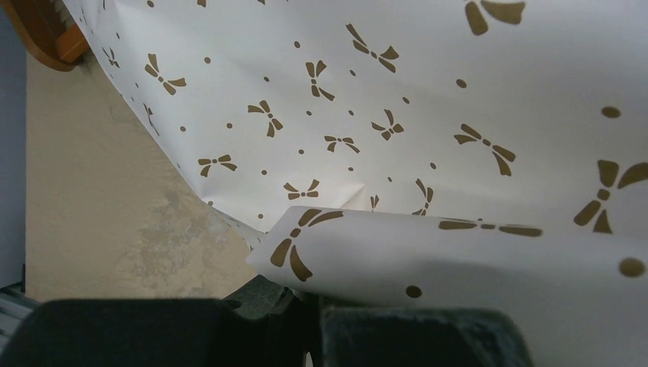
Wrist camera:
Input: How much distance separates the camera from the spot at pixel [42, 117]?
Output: 33.2 cm
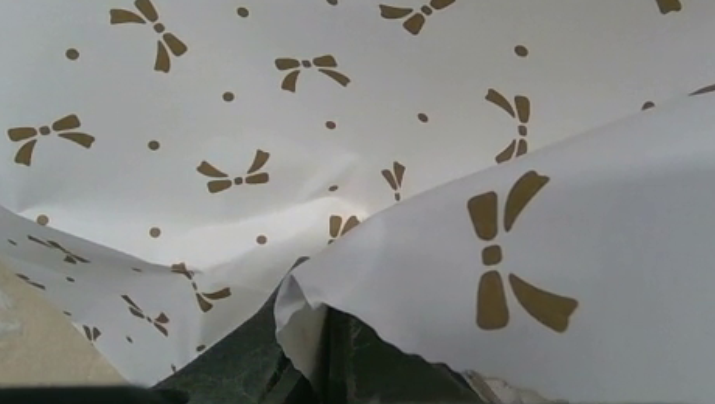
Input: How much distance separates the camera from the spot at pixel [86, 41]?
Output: 18.1 cm
